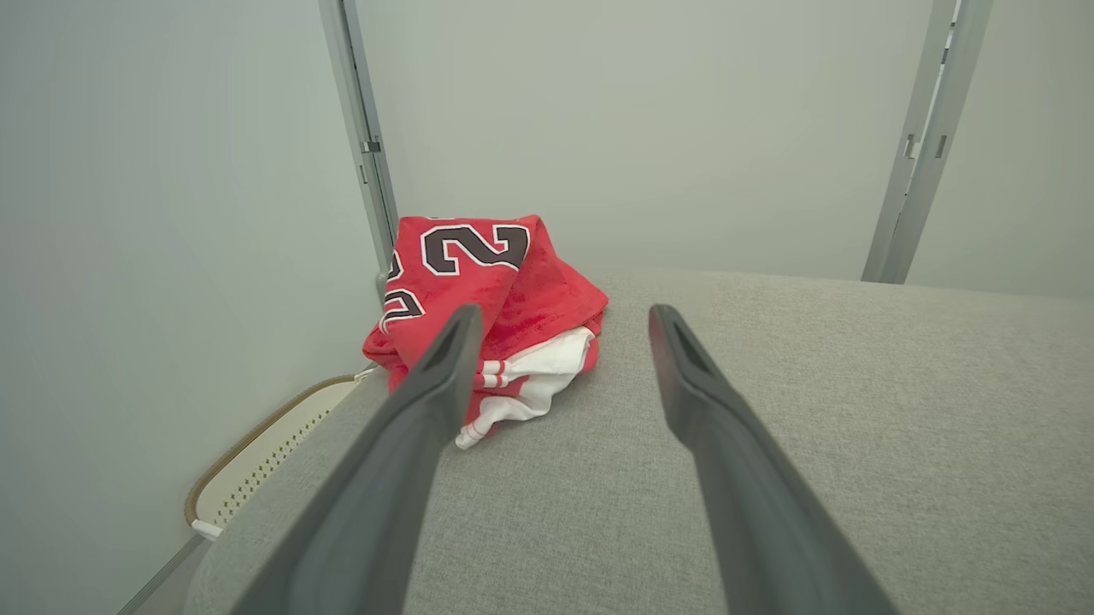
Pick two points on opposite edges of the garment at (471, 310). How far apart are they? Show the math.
Actual span: about 16.6 cm
Opposite edges: (399, 226), (550, 403)
Span in the image = sqrt((550 - 399)^2 + (403 - 226)^2) = 233 px
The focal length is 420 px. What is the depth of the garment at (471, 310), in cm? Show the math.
Depth = focal length * actual span / span in the image = 420 * 16.6 / 233 = 29.9 cm
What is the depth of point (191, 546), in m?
0.511
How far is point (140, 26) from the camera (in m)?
0.419
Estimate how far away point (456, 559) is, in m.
0.223
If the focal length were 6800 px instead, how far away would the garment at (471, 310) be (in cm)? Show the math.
Depth = focal length * actual span / span in the image = 6800 * 16.6 / 233 = 484.5 cm
